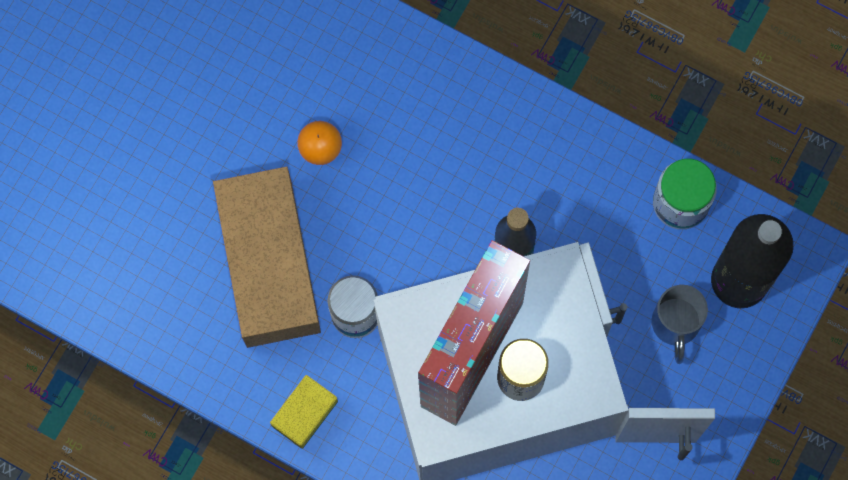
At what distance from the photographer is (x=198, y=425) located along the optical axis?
12.529 feet

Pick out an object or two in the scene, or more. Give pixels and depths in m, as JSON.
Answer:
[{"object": "box", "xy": [266, 257], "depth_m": 3.134}, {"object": "bottle", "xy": [752, 260], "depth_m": 2.951}]

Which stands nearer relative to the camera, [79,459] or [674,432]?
[674,432]

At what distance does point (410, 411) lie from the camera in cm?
291.9

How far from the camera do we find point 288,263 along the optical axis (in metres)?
3.131

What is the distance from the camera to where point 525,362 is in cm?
280.9

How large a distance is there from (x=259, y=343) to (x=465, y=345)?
23.31 inches

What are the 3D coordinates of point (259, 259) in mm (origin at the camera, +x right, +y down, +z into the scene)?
(-243, 29, 3133)

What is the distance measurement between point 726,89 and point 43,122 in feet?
4.404

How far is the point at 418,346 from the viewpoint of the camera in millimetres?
2940

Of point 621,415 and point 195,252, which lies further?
point 195,252

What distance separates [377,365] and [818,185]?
3.675 ft

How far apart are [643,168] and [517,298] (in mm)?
525

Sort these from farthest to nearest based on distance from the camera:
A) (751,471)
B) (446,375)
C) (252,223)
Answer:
(751,471)
(252,223)
(446,375)

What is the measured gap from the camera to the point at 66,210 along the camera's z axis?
324.0 cm

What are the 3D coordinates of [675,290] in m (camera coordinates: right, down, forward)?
(0.371, 0.075, 3.132)

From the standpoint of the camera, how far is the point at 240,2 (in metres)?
3.316

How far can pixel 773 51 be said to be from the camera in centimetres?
397.2
